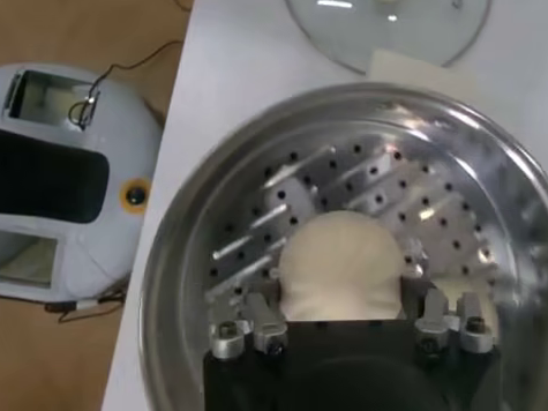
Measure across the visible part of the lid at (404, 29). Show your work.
Physical size ≈ 23.7 cm
Edges: (301, 29), (480, 29)
Apparent size = 480 − 301 = 179 px
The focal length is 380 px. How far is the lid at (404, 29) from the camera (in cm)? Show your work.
Distance from the camera = focal length × physical size / apparent size = 380 × 23.7 / 179 = 50.3 cm
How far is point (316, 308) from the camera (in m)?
0.21
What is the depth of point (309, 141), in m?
0.32
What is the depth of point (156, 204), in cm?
44.6
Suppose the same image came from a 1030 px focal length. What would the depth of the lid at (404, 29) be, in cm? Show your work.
Distance from the camera = focal length × physical size / apparent size = 1030 × 23.7 / 179 = 136.4 cm
